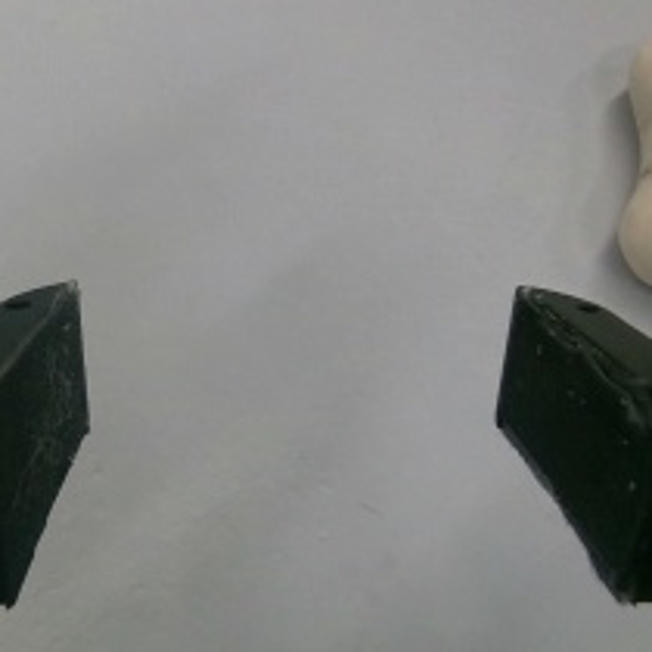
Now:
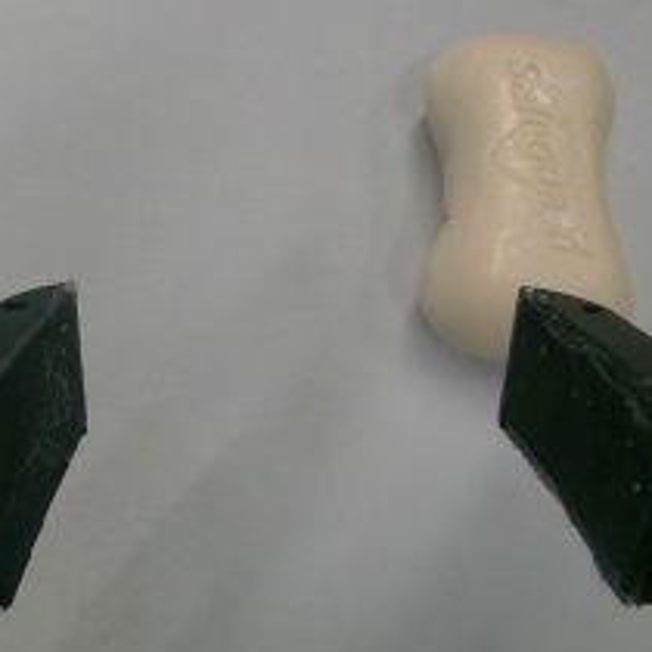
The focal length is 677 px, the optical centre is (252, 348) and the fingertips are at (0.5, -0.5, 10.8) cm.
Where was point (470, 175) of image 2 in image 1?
out of view
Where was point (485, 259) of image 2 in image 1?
out of view
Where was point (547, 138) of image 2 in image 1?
out of view
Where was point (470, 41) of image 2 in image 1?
out of view
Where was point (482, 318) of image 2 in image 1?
out of view
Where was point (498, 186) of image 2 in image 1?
out of view
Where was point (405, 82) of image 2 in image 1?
[602, 66]
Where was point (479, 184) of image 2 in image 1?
out of view
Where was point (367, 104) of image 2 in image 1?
[570, 78]
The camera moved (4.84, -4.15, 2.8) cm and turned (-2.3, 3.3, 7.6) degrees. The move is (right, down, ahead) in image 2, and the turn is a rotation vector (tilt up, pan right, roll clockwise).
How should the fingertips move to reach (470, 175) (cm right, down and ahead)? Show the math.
Same point in image 1: out of view, so can't triangulate
Depth ≈ 17.4 cm
Right of the camera = (x - centre x) * depth / focal length = (470 - 252) * 17.4 / 677 = 5.6 cm
Down from the camera = (y - centre y) * depth / focal length = (175 - 348) * 17.4 / 677 = -4.4 cm
From the fingertips = (right, down, depth) - fingertips = (5.6, -4.4, 17.4) - (0.5, -0.5, 10.8) = (5.1, -3.9, 6.6) cm
Between the fingers? no
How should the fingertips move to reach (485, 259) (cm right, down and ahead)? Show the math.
Same point in image 1: out of view, so can't triangulate
Depth ≈ 16.3 cm
Right of the camera = (x - centre x) * depth / focal length = (485 - 252) * 16.3 / 677 = 5.6 cm
Down from the camera = (y - centre y) * depth / focal length = (259 - 348) * 16.3 / 677 = -2.1 cm
From the fingertips = (right, down, depth) - fingertips = (5.6, -2.1, 16.3) - (0.5, -0.5, 10.8) = (5.1, -1.6, 5.5) cm
Between the fingers? no
